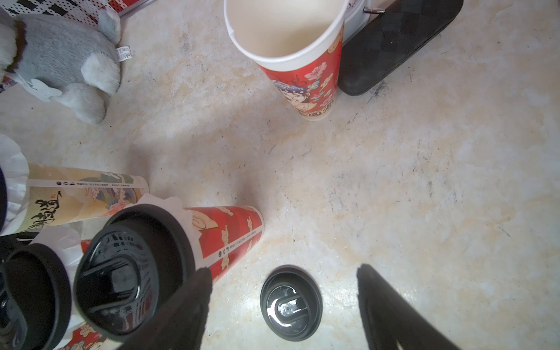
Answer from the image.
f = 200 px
1. to get to the black lid at (290, 294), which way does the gripper go and how far on each axis
A rough figure will do. Spell it out.
Right by one centimetre, down by seventeen centimetres, forward by eleven centimetres
